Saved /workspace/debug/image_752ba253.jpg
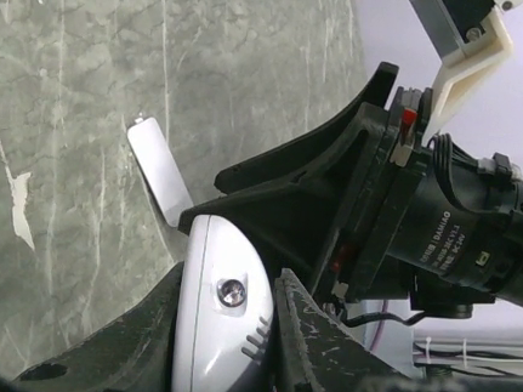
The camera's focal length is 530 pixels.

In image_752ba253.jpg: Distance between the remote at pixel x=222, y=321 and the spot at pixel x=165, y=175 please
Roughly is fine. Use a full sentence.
The vector from the remote at pixel x=222, y=321 to the spot at pixel x=165, y=175 has a length of 20 cm.
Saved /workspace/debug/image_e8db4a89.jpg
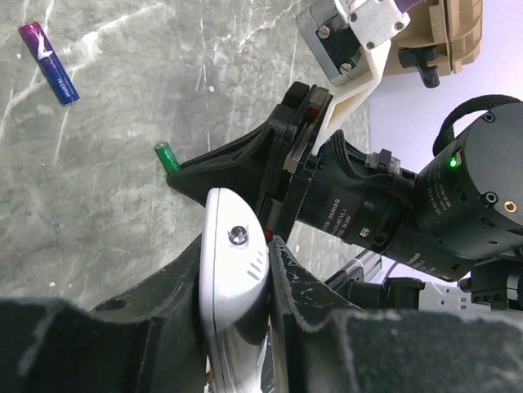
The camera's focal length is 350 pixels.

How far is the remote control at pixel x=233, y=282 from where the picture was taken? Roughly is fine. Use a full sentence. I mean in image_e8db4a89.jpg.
Measured from the camera, the remote control at pixel x=233, y=282 is 9 cm away.
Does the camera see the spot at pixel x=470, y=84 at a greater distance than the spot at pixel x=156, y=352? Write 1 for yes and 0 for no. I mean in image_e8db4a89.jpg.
1
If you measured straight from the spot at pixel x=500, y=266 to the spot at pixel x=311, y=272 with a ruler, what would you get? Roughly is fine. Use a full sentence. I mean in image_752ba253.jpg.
From the spot at pixel x=500, y=266 to the spot at pixel x=311, y=272 it is 8 cm.
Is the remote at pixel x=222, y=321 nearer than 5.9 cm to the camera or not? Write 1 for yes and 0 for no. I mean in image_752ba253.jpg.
0
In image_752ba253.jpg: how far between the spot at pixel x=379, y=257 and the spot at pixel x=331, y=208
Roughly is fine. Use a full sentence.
The real-world distance between the spot at pixel x=379, y=257 and the spot at pixel x=331, y=208 is approximately 3 cm.
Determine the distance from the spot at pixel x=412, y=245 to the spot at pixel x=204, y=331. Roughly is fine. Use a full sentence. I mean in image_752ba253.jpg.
The 3D distance between the spot at pixel x=412, y=245 and the spot at pixel x=204, y=331 comes to 16 cm.
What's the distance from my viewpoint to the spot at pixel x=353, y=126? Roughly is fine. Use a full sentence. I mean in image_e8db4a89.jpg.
The camera is separated from the spot at pixel x=353, y=126 by 72 cm.
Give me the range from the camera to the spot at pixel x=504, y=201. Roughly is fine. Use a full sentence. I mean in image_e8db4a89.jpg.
Seen from the camera, the spot at pixel x=504, y=201 lies at a depth of 13 cm.
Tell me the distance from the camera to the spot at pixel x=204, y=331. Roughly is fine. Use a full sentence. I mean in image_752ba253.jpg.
The spot at pixel x=204, y=331 has a depth from the camera of 10 cm.
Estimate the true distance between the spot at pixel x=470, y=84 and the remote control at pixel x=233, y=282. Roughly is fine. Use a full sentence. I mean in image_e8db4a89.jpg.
The distance of the spot at pixel x=470, y=84 from the remote control at pixel x=233, y=282 is about 83 cm.
